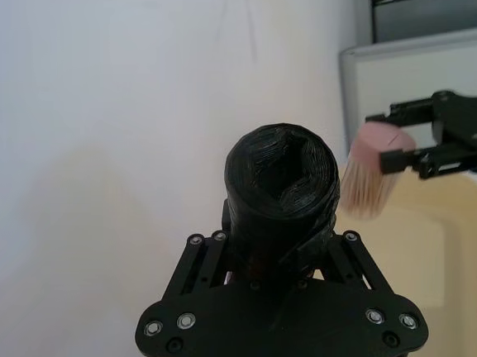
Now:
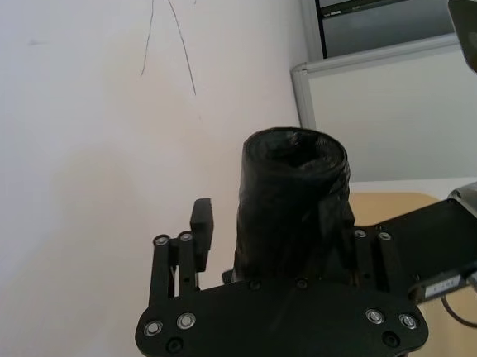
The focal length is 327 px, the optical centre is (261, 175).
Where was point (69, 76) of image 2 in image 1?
[170, 34]
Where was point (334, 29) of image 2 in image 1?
[386, 15]
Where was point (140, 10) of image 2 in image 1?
out of view
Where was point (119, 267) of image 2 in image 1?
[190, 189]
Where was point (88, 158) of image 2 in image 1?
[176, 99]
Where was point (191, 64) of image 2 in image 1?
[254, 35]
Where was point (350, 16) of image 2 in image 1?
[403, 3]
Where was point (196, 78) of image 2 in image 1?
[256, 48]
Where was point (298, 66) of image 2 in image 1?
[347, 50]
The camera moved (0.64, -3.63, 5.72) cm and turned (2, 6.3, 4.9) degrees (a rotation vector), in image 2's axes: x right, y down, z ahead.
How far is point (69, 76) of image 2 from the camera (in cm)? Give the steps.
Same point in image 1: (170, 34)
Lens distortion: small
With the camera's turn undone = (170, 34) rotated by (-2, -6.3, -4.9) degrees = (120, 52)
Shift in x = 120 - 69 = 51 px
Pixels from centre = 120 - 261 = -141 px
Depth = (focal length · move right - pixels from centre · move ahead) / shift = (327 · 0.64 - (-141) · 5.72) / 51 = (209.28 - (-806.52)) / 51 = 1015.8 / 51 = 19.9 cm
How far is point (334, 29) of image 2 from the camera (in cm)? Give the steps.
Same point in image 1: (386, 15)
Lens distortion: small
With the camera's turn undone = (386, 15) rotated by (-2, -6.3, -4.9) degrees = (332, 26)
Shift in y = 26 - 29 = -3 px, too small to triangulate
Depth by eye ≈ 109.4 cm
